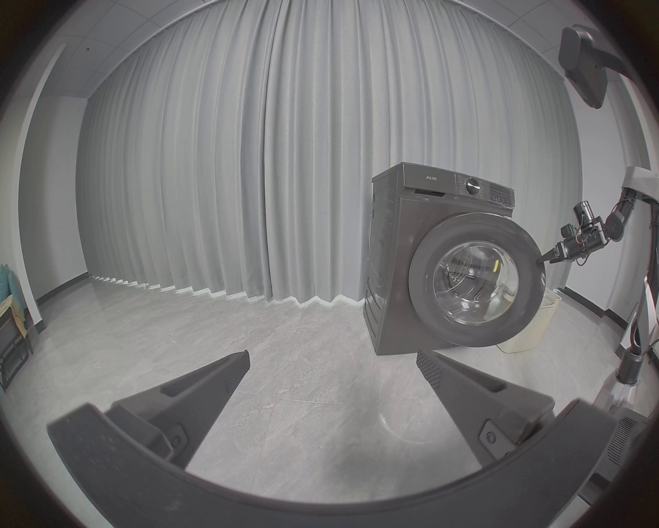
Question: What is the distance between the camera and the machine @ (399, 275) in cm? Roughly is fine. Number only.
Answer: 65

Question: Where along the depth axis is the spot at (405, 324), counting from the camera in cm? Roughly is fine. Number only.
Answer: 72

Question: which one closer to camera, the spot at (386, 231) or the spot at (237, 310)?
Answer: spot at (386, 231)

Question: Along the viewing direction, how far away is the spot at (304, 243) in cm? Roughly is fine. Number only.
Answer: 116

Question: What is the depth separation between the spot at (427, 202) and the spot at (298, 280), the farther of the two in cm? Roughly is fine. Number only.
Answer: 66

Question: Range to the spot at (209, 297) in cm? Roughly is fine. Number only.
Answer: 128

